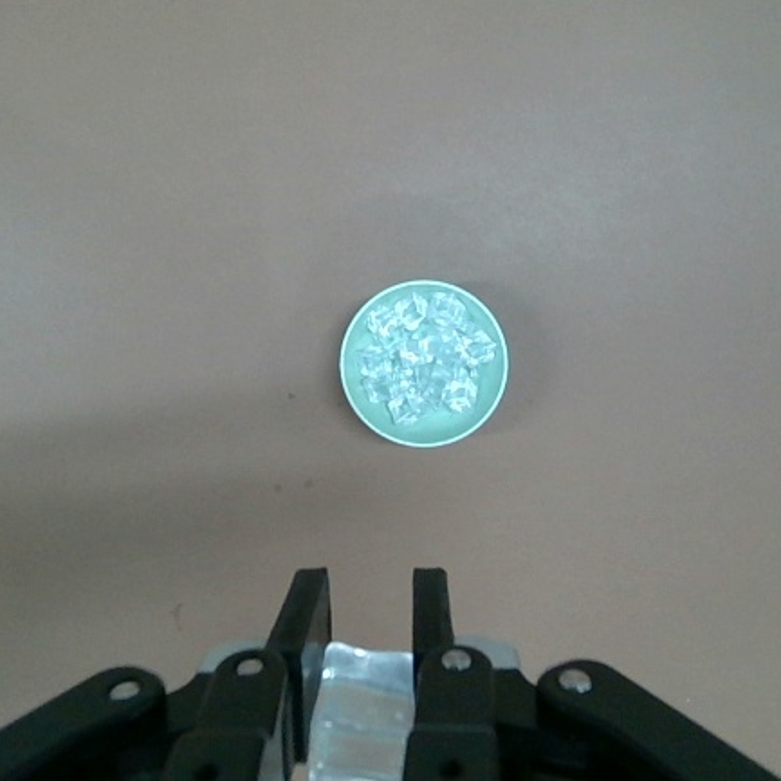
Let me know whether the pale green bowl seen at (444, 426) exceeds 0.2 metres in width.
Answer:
no
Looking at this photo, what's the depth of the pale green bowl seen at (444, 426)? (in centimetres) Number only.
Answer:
57.6
